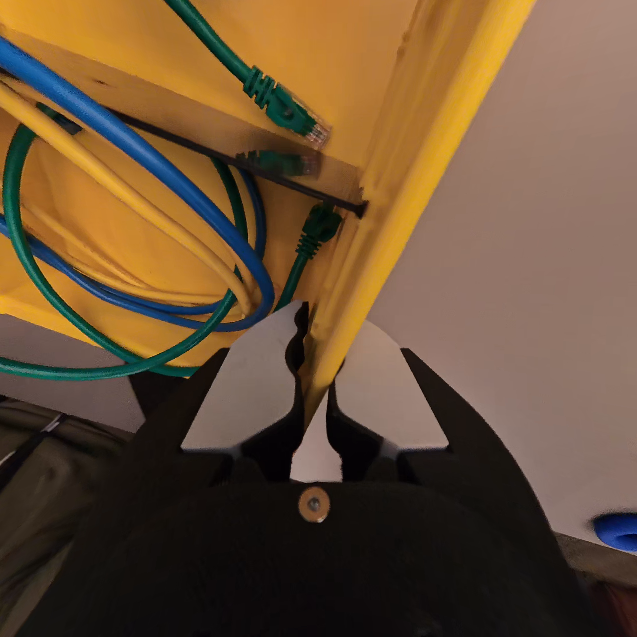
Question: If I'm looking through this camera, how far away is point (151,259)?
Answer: Approx. 190 mm.

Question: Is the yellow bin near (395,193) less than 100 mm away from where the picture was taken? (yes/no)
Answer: Yes.

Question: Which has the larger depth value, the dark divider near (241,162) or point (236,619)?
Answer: The dark divider near (241,162).

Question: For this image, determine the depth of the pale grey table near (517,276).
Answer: Approx. 153 mm.

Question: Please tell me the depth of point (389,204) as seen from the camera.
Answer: Approx. 63 mm.

